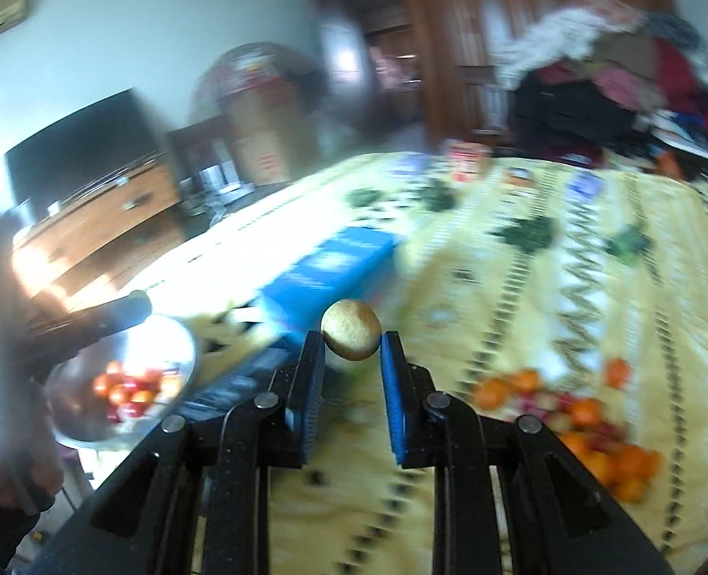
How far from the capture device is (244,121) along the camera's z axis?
1.573 m

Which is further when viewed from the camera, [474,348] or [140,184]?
[140,184]

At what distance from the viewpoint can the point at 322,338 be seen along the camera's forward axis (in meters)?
0.117

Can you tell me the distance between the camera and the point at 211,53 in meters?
1.444

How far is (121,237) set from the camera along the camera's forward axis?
106.4 centimetres

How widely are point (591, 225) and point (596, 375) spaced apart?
1.569ft

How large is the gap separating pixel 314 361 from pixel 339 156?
220.8 cm

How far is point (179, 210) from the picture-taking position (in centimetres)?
137.0

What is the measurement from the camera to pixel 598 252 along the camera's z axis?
49.3cm

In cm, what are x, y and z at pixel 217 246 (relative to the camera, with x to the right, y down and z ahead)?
(-38.1, -11.0, 78.6)

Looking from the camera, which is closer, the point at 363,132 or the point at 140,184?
the point at 140,184

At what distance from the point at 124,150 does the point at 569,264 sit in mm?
1857

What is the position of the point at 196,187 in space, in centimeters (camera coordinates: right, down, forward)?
(-87.1, -54.5, 145.8)

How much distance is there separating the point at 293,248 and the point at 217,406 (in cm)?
50.3

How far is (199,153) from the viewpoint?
1552 millimetres

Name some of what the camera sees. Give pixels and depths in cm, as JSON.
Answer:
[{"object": "paler round fruit", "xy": [352, 336], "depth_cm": 11.6}]

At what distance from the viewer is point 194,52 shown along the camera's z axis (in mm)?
1347

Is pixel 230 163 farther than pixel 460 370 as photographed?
Yes
